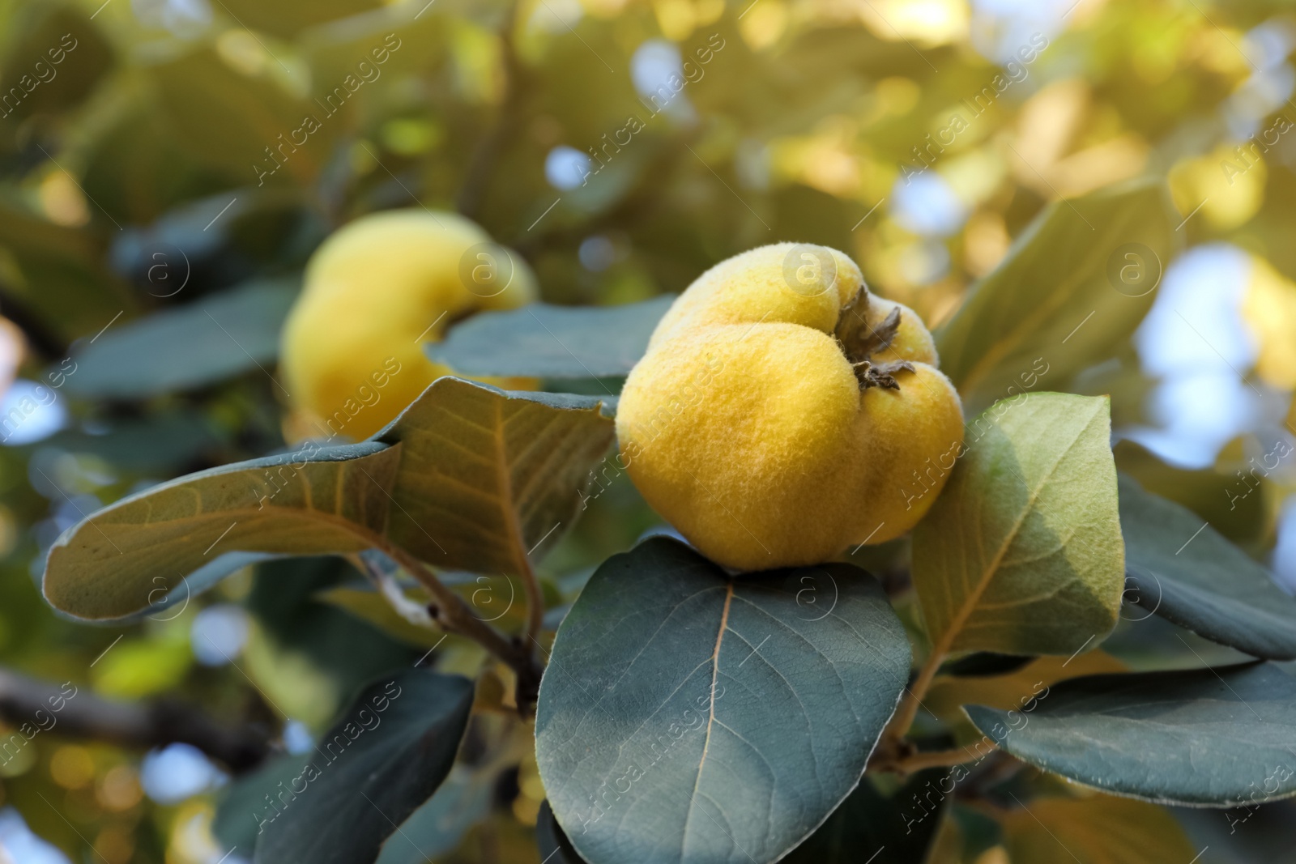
[INFO] the green leaf @ [220, 525] distance from lens: 0.319 meters
[INFO] camera range to the yellowing leaf @ [1025, 533]: 0.316 meters
[INFO] camera range to the ripe quince fruit @ [788, 412]: 0.302 meters
[INFO] the leaf midrib @ [1004, 546] observed depth: 0.320 meters
[INFO] the spot at [607, 667] camera depth: 0.298 meters
[INFO] the spot at [1029, 471] camera range: 0.314 meters
